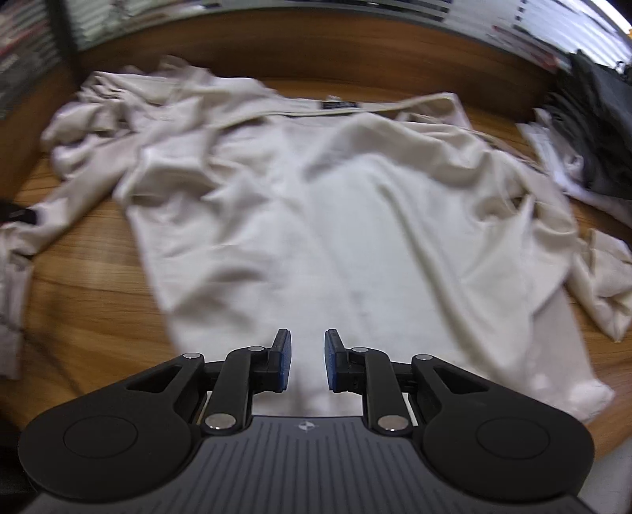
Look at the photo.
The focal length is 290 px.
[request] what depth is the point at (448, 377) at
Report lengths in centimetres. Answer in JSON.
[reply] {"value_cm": 7.9}
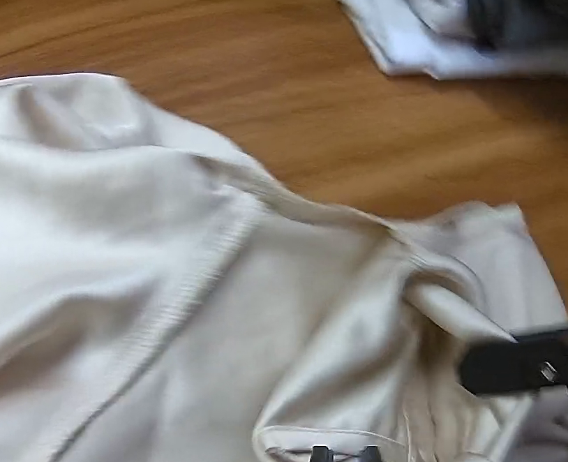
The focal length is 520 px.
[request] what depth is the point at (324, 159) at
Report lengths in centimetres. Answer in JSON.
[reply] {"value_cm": 28.4}
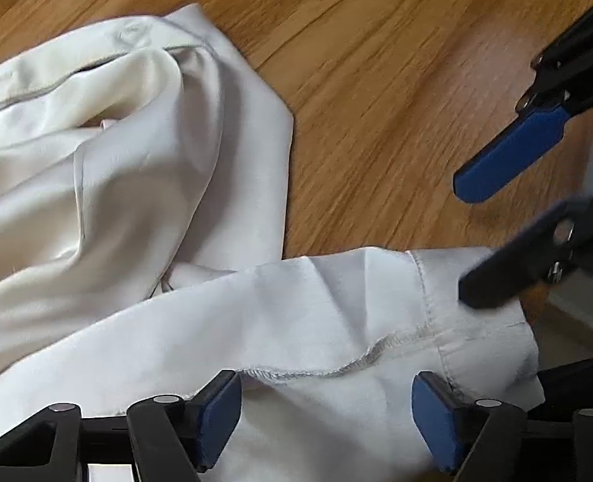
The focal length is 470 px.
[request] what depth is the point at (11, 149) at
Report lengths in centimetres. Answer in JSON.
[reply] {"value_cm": 19.0}
